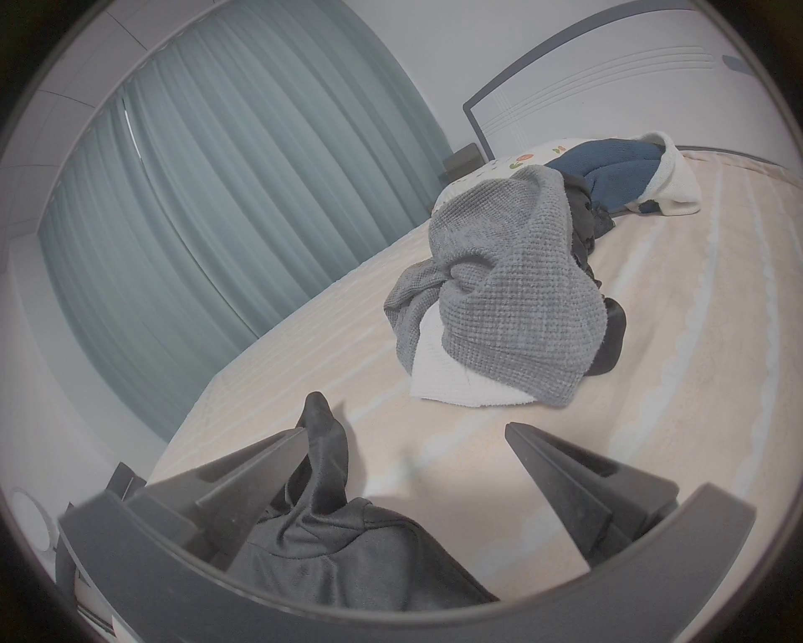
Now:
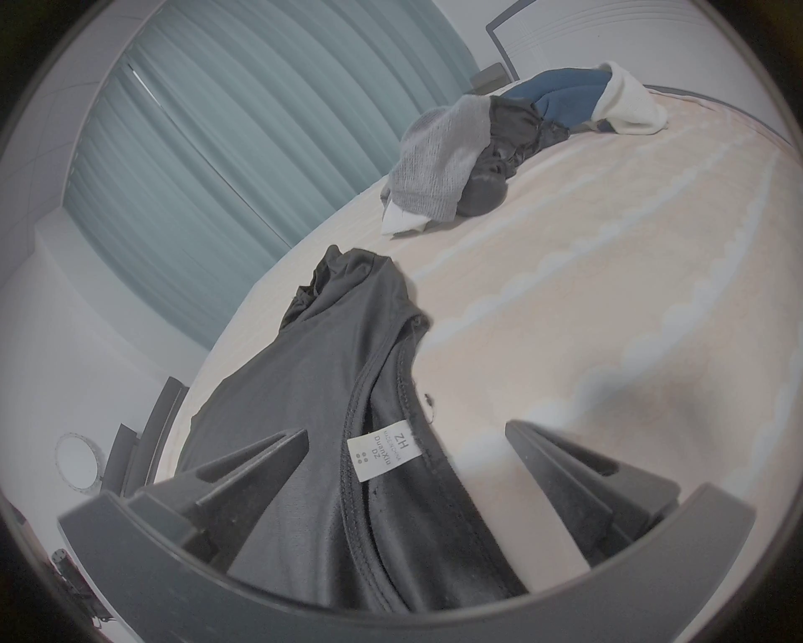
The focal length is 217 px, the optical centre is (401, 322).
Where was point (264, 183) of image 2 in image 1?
[233, 262]
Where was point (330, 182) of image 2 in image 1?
[304, 267]
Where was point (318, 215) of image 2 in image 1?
[290, 302]
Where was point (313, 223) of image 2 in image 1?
[286, 310]
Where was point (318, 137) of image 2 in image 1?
[294, 219]
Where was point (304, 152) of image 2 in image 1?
[278, 233]
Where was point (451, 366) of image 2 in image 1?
out of view
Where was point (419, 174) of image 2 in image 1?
[531, 315]
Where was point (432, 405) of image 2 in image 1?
out of view
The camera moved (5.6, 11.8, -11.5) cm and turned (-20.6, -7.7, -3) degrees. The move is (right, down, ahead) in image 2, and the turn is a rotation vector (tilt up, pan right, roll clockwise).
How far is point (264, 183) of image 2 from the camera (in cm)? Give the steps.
Same point in image 1: (233, 262)
Lens distortion: too large to triangulate
Depth: about 111.4 cm
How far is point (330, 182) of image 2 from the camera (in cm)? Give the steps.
Same point in image 1: (304, 267)
Lens distortion: too large to triangulate
Depth: about 117.6 cm
